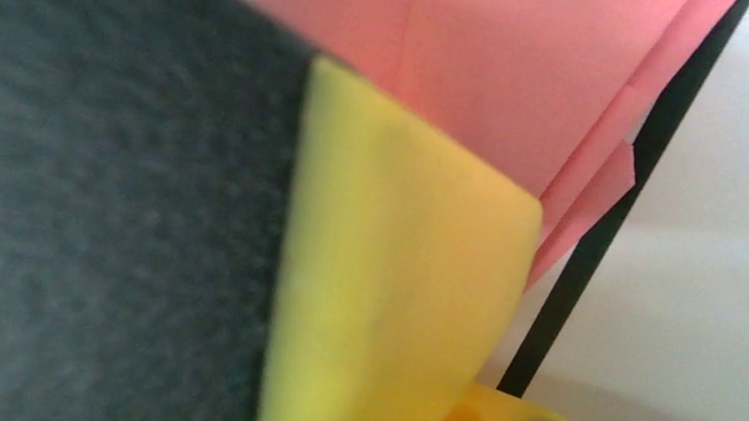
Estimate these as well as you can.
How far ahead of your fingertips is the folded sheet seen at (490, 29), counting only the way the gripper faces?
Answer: 0.006 metres
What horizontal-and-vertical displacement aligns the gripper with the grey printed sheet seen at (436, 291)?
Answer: no grey printed sheet in view
